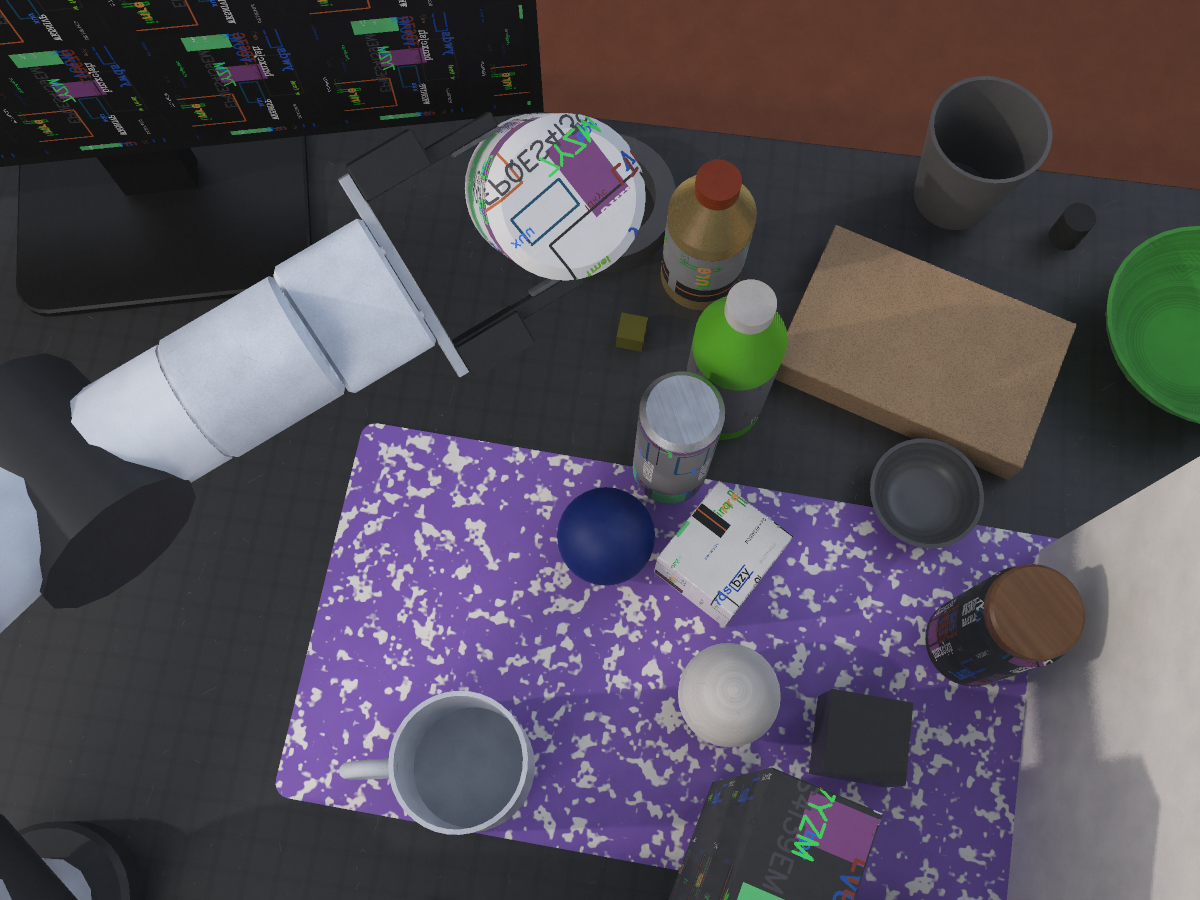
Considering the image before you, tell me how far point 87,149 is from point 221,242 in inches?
4.44

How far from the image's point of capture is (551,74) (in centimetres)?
199.6

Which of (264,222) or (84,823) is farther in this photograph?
(264,222)

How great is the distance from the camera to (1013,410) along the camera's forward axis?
0.837 meters

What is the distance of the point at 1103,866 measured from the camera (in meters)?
0.637

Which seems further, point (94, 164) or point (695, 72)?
point (695, 72)

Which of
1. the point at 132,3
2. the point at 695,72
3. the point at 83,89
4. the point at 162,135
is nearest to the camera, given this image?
the point at 132,3

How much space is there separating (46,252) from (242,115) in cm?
20.8

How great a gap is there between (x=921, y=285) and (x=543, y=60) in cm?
130.2

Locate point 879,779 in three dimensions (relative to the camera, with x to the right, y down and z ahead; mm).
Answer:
(175, 206, 743)

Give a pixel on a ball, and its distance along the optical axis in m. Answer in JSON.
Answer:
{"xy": [729, 695], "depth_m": 0.743}

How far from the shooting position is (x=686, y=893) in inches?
26.58

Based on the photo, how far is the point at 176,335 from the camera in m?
0.531

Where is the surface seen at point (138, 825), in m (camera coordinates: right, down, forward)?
(-0.305, 0.248, 0.783)

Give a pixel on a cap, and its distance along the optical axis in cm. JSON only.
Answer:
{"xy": [1072, 226], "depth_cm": 88.0}

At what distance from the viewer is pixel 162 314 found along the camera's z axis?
889mm

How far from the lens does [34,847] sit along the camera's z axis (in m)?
0.745

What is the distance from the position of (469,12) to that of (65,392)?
0.358 meters

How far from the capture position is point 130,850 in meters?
0.773
